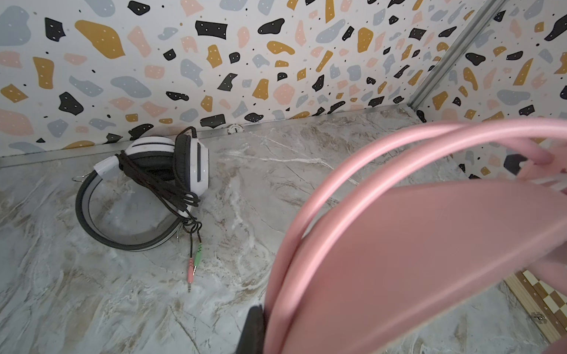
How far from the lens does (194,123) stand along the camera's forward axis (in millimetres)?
552

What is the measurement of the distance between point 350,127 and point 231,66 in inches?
14.02

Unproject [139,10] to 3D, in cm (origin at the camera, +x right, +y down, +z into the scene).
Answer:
(-20.4, -22.0, 35.1)

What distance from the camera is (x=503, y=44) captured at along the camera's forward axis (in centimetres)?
64.6

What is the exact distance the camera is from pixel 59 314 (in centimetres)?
32.3

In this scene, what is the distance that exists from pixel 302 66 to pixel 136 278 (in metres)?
0.492

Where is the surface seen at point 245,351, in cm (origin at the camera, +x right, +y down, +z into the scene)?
(-1.1, 4.7, 7.1)

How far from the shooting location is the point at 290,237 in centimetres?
8.3

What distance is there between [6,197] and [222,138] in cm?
36.1

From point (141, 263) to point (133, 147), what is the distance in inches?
6.62

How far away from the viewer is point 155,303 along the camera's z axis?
35.8cm

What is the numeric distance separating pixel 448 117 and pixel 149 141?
827 millimetres

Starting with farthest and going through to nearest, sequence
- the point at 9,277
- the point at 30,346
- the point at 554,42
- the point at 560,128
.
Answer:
1. the point at 554,42
2. the point at 9,277
3. the point at 30,346
4. the point at 560,128

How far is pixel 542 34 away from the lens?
58.7 centimetres

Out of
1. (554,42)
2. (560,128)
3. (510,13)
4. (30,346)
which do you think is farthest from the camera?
(510,13)

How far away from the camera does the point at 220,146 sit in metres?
0.538

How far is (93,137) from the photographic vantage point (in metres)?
0.470

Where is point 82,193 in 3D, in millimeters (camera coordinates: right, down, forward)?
(-296, 23, 358)

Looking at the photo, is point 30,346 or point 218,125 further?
point 218,125

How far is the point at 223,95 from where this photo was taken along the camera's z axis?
526mm

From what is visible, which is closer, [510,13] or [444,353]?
[444,353]

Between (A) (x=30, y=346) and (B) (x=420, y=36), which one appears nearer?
(A) (x=30, y=346)

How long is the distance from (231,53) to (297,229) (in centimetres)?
45.4
